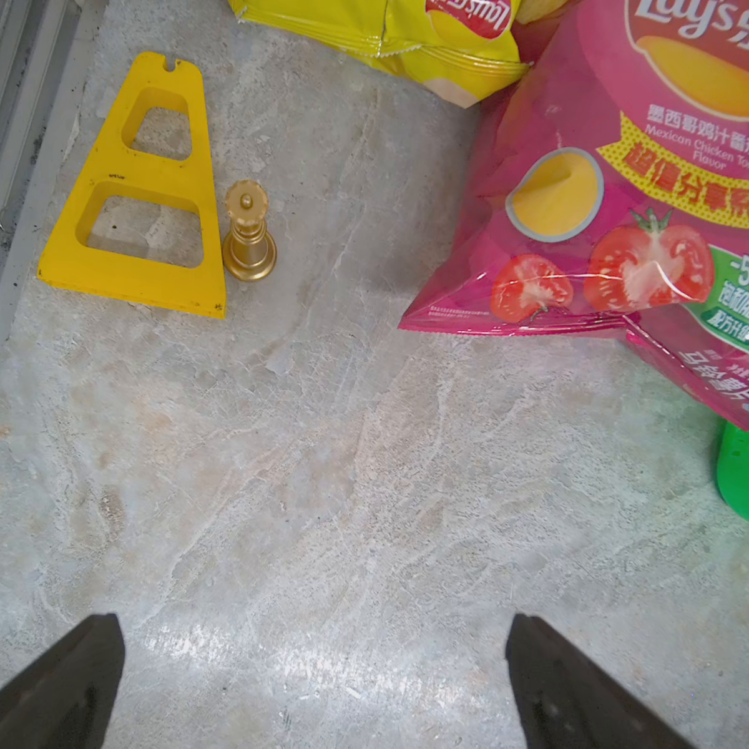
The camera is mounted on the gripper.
The yellow chip bag at (464, 48) - up or down from the tool axis in the wrist image? up
The yellow chip bag at (464, 48) — depth? A rough figure will do. Spell it out. twenty-one centimetres
Is the yellow triangle at (122, 173) left or right of the gripper, and by how much? A rough figure will do. Spell it out. left by ten centimetres
Is the magenta bag at (642, 198) to your left, gripper-wise? (yes/no) no
Looking at this photo, what's the depth of the magenta bag at (642, 198)? A rough figure will do. Spell it out. eighteen centimetres
Tell me the distance from the viewpoint to the yellow triangle at (122, 173). A rough figure will do. Spell it out. twenty-two centimetres
